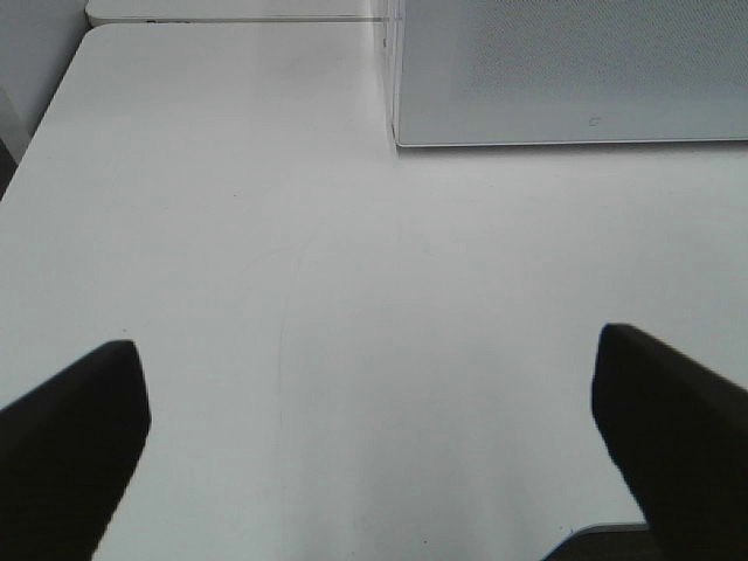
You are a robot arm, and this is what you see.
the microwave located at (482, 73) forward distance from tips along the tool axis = 39 centimeters.
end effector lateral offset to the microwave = 9 centimeters to the right.
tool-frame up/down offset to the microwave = 4 centimeters up.
